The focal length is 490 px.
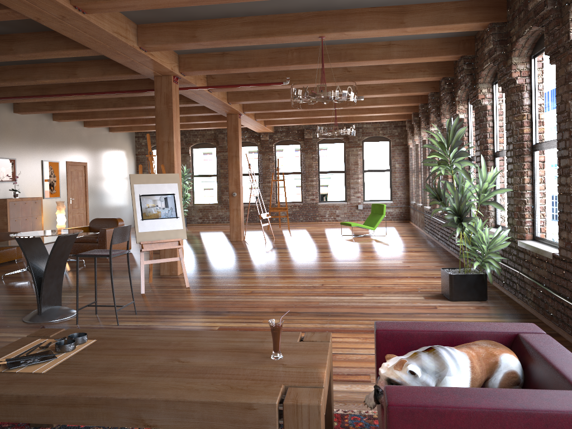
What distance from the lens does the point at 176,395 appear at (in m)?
1.98

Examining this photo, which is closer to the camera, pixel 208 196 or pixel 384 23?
pixel 384 23

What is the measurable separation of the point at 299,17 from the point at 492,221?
12.5 feet

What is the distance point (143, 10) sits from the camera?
563 cm

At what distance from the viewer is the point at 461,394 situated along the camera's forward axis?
1817mm

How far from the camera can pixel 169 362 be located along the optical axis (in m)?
2.35

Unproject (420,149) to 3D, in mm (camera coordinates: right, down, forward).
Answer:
(3848, -1204, 14115)

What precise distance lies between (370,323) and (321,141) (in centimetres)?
1222

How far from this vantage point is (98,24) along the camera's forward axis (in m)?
5.16

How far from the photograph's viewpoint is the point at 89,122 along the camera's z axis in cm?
1402

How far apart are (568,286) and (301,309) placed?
8.48 feet

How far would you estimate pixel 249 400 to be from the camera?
6.30 feet

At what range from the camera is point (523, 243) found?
207 inches

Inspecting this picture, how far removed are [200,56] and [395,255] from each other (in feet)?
16.0

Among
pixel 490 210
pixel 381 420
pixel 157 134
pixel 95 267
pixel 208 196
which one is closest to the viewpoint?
pixel 381 420

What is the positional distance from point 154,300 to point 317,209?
35.8 feet

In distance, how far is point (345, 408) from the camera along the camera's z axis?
3028 millimetres

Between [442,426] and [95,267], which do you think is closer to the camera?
[442,426]

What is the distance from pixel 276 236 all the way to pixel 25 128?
652cm

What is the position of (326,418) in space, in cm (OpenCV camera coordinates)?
(21, 120, 262)

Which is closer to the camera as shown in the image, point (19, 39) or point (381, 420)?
point (381, 420)

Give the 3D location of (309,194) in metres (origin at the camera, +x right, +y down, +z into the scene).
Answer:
(0.80, 0.08, 16.59)

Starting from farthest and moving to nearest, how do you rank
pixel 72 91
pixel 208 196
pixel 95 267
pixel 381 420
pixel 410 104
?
1. pixel 208 196
2. pixel 410 104
3. pixel 72 91
4. pixel 95 267
5. pixel 381 420
